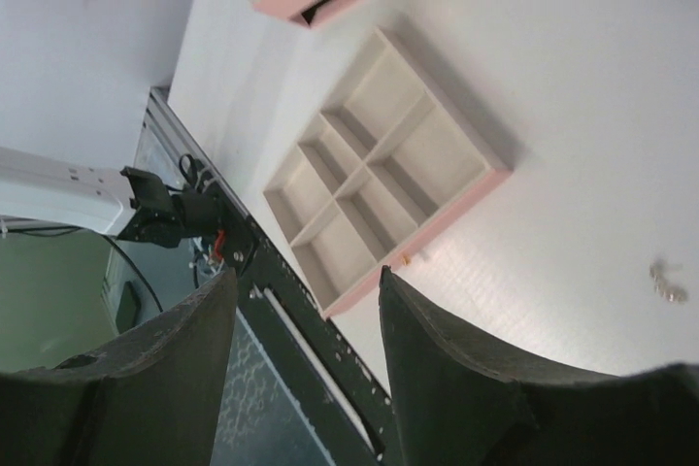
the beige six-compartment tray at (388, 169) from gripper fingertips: 25.3 centimetres
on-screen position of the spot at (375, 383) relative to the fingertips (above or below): below
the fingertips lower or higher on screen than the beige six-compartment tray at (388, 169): lower
